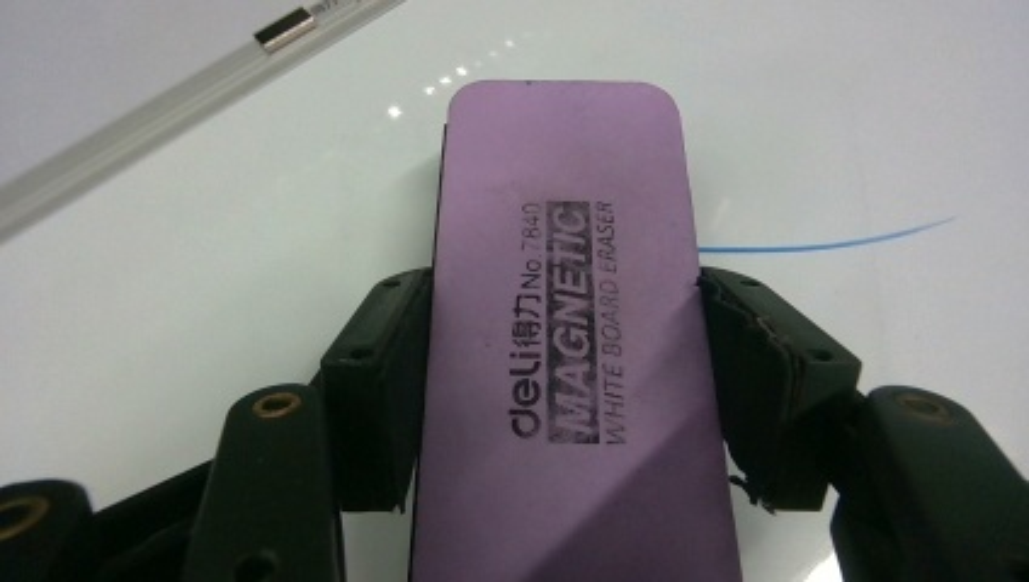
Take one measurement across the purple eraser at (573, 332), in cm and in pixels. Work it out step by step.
Real size ≈ 4.5 cm
Opposite edges: (433, 332), (705, 332)
Size in pixels = 705 - 433 = 272 px
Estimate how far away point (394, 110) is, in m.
0.15
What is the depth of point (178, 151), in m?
0.15
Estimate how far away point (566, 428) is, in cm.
8.1
